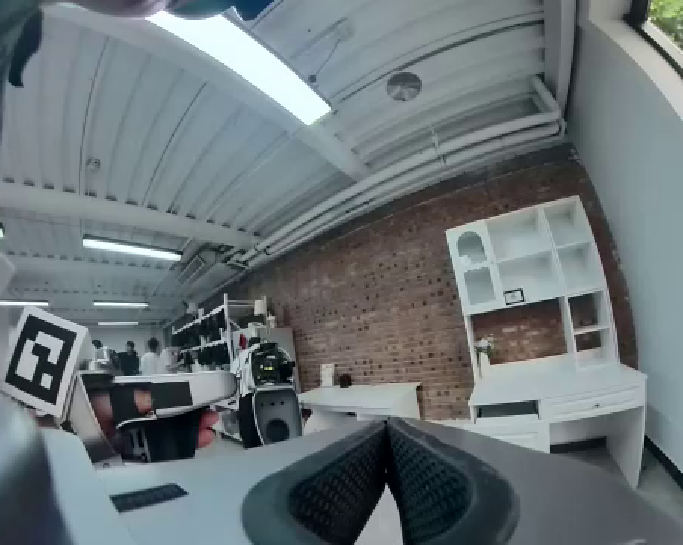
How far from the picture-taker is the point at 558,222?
1227 millimetres

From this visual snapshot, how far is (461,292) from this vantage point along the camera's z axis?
4.666 feet

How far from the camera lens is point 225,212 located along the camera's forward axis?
2696 mm

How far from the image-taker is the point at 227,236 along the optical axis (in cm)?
301.2

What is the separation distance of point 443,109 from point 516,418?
231.9cm

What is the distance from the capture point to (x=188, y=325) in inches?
140.48

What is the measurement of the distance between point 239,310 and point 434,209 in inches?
105.55

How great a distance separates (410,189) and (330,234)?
1.058 meters

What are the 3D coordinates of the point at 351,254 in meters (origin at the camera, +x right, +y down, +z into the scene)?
(0.102, -0.196, 2.477)

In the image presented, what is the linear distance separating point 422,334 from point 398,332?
0.775 feet

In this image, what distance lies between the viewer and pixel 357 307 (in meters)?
2.318

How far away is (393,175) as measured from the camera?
1859 mm

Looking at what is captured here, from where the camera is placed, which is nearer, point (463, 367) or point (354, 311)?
point (463, 367)

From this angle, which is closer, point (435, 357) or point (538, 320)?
point (538, 320)

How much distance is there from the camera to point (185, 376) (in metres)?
0.153

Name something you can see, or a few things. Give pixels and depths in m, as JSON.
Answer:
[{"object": "desk", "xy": [558, 385], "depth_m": 0.794}]

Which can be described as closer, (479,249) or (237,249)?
(479,249)

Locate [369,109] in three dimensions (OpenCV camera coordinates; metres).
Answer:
(0.166, -1.290, 1.639)
